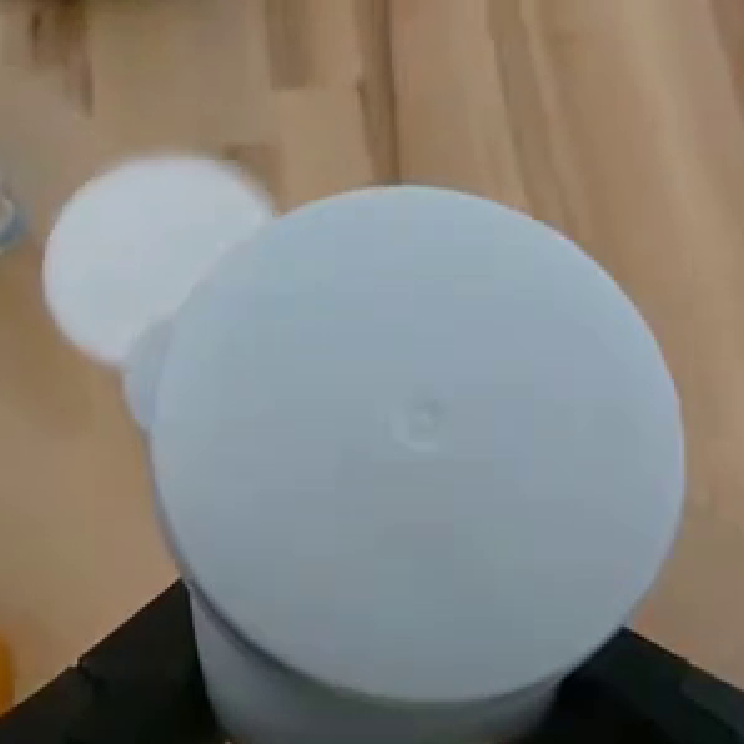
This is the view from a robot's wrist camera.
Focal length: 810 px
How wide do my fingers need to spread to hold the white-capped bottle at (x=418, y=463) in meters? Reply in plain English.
The white-capped bottle at (x=418, y=463): about 0.041 meters.

